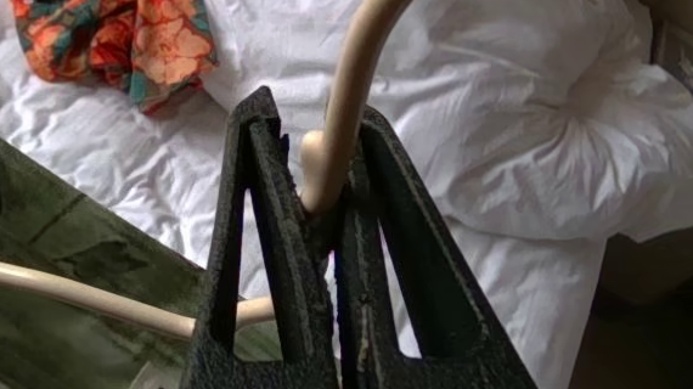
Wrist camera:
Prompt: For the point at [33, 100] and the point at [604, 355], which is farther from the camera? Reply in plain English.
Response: That's the point at [604, 355].

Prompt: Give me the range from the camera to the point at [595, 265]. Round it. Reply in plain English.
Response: That's 123 cm.

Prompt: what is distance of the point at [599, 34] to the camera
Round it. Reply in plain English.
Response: Roughly 119 cm.

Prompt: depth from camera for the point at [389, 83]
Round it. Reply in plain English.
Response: I'd estimate 99 cm.

